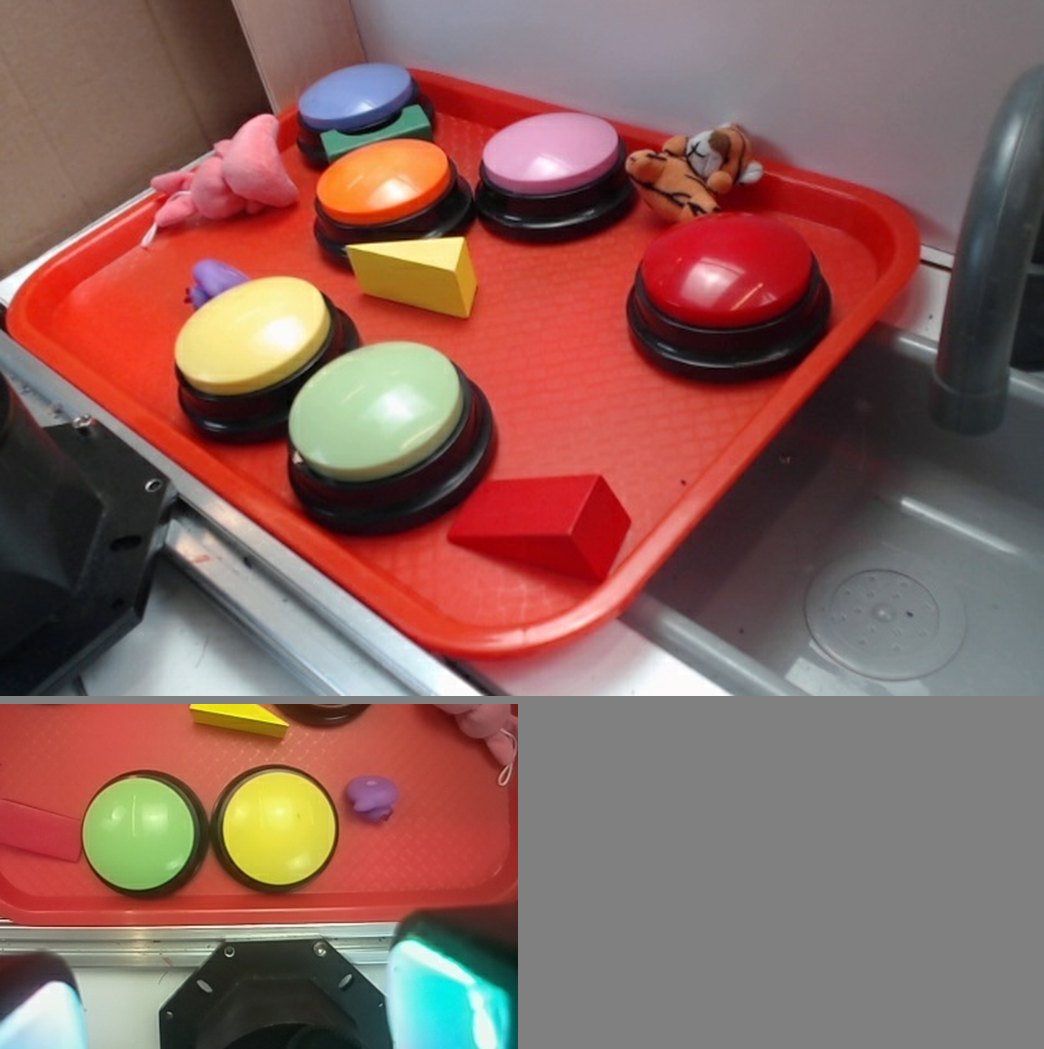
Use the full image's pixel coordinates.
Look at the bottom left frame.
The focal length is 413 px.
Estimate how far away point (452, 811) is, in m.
0.295
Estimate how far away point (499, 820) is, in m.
0.295
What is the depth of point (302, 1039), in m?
0.186
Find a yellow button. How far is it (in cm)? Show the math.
Pixel: (275, 830)
Endpoints: (211, 828), (337, 828)
Span in the image = 337 − 211 = 126 px
True span ≈ 8.2 cm
Distance = focal length × true span ÷ span in the image = 413 × 8.2 ÷ 126 = 26.9 cm
